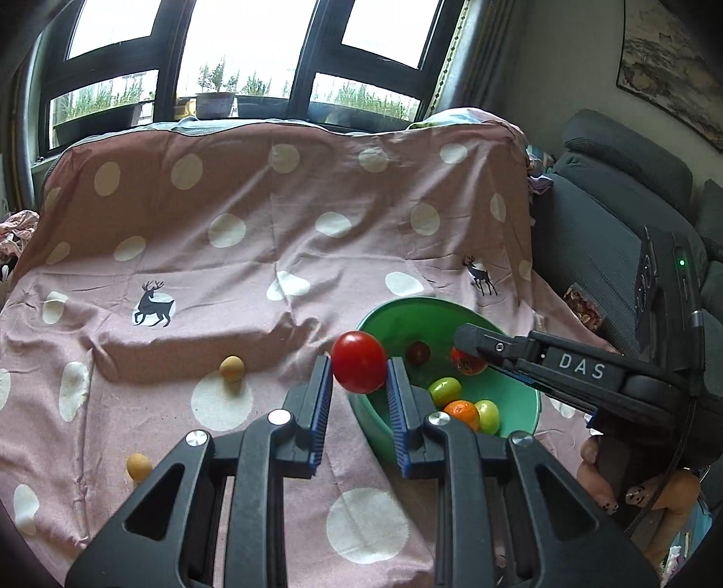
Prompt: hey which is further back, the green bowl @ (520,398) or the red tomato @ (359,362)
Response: The green bowl, I'd say.

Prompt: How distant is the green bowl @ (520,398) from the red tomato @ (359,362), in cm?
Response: About 24 cm.

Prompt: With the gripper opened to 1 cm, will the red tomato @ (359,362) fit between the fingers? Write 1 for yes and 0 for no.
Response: 0

